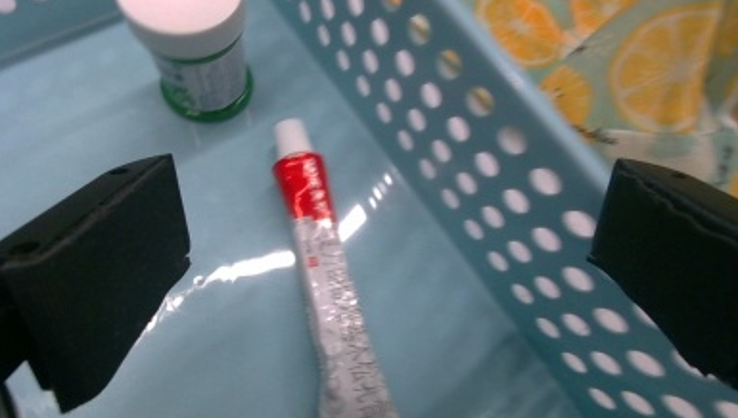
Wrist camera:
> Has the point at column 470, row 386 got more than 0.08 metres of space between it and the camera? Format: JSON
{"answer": true}
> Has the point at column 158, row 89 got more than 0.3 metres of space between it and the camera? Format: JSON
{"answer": false}
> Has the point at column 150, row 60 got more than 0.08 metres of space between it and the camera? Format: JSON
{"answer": true}
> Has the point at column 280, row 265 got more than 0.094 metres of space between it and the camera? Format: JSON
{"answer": true}
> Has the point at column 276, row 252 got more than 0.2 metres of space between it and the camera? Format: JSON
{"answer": false}
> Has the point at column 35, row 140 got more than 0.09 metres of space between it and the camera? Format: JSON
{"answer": true}
